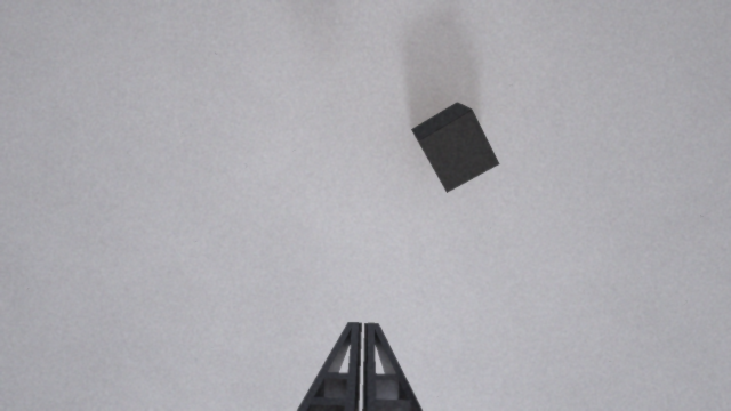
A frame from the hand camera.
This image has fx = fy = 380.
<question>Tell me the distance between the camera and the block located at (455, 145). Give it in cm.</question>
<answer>13 centimetres.</answer>
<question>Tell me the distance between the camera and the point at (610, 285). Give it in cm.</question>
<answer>18 centimetres.</answer>
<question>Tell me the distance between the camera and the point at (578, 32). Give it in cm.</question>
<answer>14 centimetres.</answer>
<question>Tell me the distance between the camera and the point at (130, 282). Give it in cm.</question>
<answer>18 centimetres.</answer>
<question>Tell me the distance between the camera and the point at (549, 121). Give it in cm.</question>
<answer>15 centimetres.</answer>
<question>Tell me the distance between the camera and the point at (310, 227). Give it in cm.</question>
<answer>17 centimetres.</answer>
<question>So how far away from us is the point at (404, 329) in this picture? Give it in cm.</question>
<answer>19 centimetres.</answer>
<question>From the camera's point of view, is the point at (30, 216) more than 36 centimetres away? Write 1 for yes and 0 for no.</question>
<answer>0</answer>
